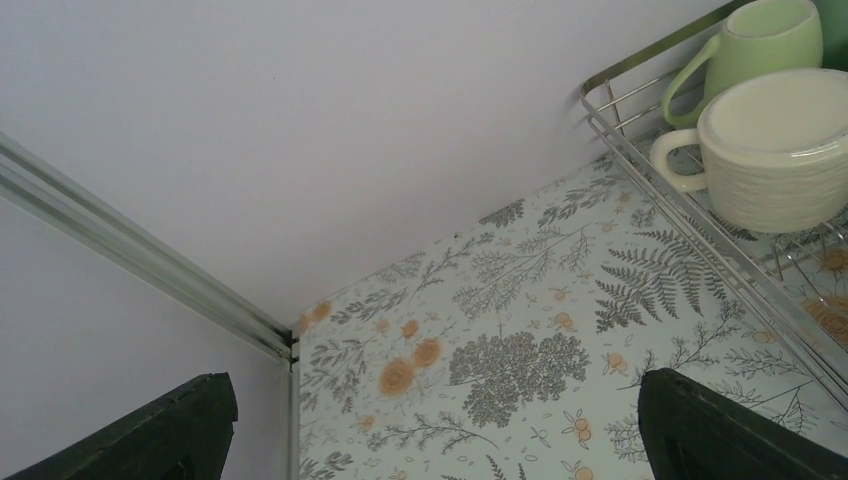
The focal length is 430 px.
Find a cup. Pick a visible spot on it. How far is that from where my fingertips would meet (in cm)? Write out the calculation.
Where the fingertips would meet: at (434, 395), depth ≈ 9.5 cm
Cup: at (769, 134), depth ≈ 29.8 cm
Ahead = object depth − fingertip depth = 29.8 − 9.5 = 20.3 cm
Right of the fingertips ≈ 23.7 cm
Down from the fingertips ≈ -10.7 cm
Distance = √(ahead² + right² + down²) = √(20.3² + 23.7² + (-10.7)²) = 33.0 cm
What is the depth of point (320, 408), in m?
0.47
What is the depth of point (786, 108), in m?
0.30
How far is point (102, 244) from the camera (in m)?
0.41
